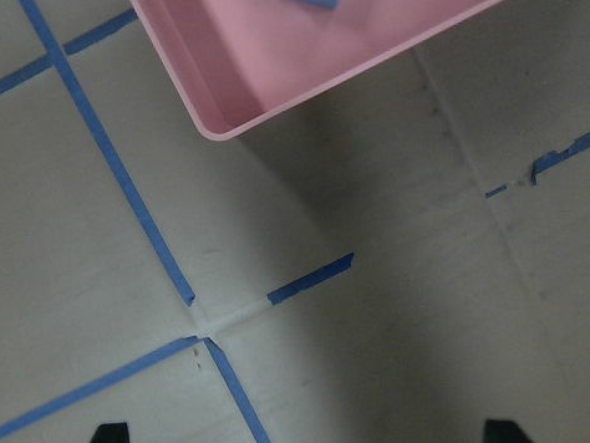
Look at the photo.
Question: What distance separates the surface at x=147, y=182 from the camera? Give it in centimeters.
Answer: 43.3 cm

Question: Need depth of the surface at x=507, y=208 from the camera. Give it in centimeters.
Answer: 44.5 cm

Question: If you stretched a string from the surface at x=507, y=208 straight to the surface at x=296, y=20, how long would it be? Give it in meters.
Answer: 0.211 m

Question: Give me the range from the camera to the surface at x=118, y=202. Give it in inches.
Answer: 17.1 in

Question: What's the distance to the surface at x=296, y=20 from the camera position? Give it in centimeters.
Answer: 42.3 cm

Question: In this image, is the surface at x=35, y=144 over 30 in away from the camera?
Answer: nope

